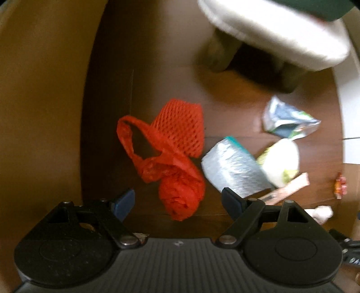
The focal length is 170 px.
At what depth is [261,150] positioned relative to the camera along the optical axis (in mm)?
275

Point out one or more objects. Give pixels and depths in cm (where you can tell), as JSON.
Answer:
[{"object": "crumpled red plastic bag", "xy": [180, 191]}, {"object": "white round stool", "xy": [270, 31], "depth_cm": 13.4}, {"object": "red foam net", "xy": [180, 126]}, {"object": "white-green wrapper", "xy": [281, 162], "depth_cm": 25.1}, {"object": "crumpled foil bag", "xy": [290, 121], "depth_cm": 25.3}, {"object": "silver packet", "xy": [234, 171]}]

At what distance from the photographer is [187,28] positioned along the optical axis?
0.900 ft

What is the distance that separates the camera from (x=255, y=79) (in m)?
0.274

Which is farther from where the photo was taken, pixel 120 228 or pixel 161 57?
pixel 161 57

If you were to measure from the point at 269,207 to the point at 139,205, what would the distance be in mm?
247

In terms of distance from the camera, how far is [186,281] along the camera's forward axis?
0.130ft

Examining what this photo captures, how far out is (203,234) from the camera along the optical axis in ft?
0.916

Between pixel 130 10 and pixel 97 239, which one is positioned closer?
pixel 97 239

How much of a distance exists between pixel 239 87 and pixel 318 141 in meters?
0.212

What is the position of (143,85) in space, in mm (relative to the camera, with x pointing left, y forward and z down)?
(66, 281, -115)

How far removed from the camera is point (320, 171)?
27.1 centimetres

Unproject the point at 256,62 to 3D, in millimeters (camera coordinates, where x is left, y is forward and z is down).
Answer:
(-149, 273, -171)

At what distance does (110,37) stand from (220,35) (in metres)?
0.230

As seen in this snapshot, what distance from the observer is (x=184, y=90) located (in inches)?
10.98

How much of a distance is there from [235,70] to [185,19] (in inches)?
5.98

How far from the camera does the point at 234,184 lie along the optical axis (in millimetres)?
251
